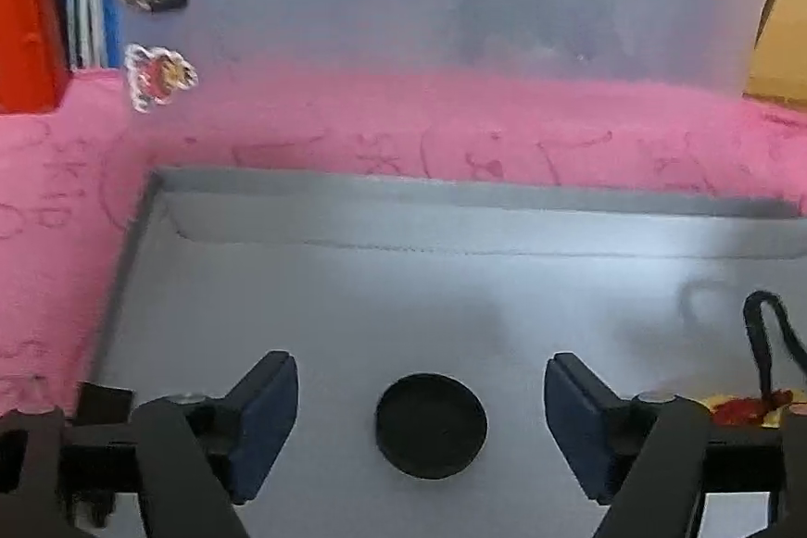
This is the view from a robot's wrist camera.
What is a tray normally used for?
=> It is used to hold or carry things and keep them together.
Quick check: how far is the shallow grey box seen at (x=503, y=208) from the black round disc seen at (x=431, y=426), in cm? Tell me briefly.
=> I get 8.4 cm.
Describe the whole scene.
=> A grey tray with raised edges sits on a pink cloth with faint printed markings. A dark round object lies in the tray between two black gripper fingers, and a red and yellow item with a dark loop is at the right. Behind the tray are a translucent surface with a colourful sticker-like patch and a bright red object at the left.
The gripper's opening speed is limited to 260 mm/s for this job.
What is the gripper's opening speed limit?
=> 260 mm/s
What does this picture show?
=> It shows a gripper's two dark fingers over a grey tray, with a dark round object between them and pink cloth underneath.
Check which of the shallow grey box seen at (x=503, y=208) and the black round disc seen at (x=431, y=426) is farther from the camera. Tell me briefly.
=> It would be the shallow grey box.
